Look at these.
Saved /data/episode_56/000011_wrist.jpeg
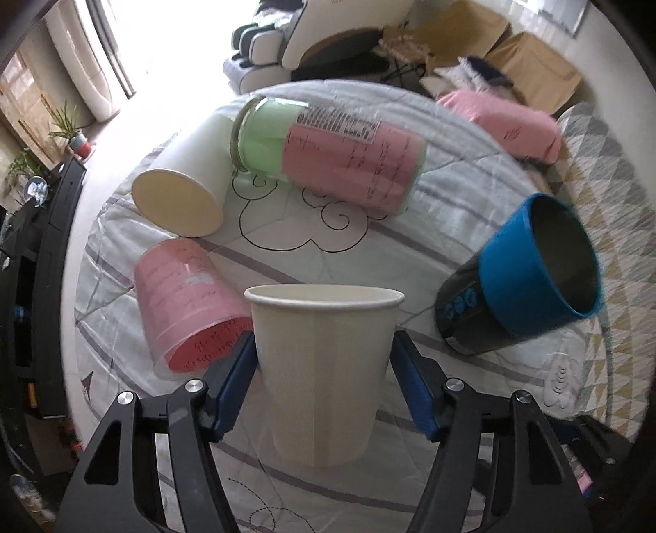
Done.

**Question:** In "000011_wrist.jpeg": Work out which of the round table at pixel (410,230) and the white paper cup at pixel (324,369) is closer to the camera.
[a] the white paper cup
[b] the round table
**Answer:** a

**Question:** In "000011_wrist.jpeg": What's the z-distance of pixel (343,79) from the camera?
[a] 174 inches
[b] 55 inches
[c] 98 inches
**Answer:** b

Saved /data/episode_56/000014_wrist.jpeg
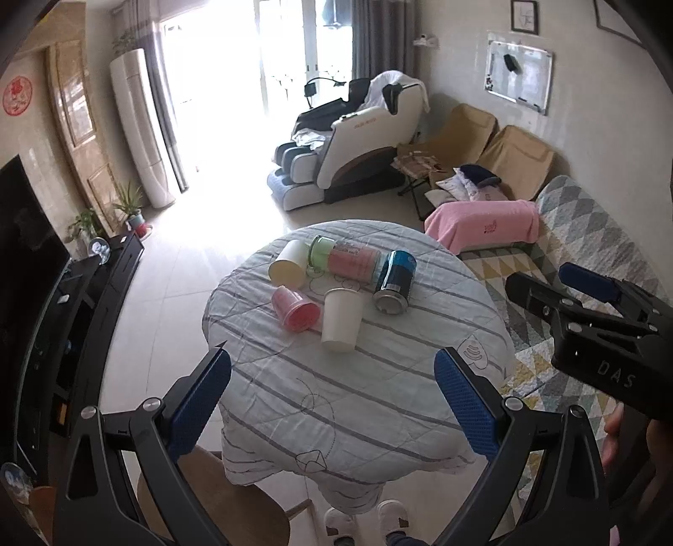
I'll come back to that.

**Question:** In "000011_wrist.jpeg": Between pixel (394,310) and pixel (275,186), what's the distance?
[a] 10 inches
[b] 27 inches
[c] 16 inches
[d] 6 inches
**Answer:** d

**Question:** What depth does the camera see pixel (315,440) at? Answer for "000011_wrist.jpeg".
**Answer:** 4 inches

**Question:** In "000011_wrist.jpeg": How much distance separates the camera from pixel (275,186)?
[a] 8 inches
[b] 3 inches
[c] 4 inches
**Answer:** a

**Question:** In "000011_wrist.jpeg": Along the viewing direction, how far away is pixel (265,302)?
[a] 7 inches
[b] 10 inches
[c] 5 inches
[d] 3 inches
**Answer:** d

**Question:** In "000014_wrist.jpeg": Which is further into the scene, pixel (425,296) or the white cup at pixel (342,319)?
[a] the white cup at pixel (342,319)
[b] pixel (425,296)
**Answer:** b

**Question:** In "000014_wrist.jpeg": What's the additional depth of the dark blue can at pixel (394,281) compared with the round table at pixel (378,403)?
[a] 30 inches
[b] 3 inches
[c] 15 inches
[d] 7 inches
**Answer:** b

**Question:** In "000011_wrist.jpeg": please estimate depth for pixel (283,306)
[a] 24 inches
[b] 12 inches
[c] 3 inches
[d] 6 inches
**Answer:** c

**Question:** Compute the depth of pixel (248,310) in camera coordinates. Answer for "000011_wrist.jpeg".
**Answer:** 5 inches

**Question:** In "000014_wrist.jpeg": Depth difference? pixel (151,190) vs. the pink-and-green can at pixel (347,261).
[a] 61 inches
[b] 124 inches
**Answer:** a

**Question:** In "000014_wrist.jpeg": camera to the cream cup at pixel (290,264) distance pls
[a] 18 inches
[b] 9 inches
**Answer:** a

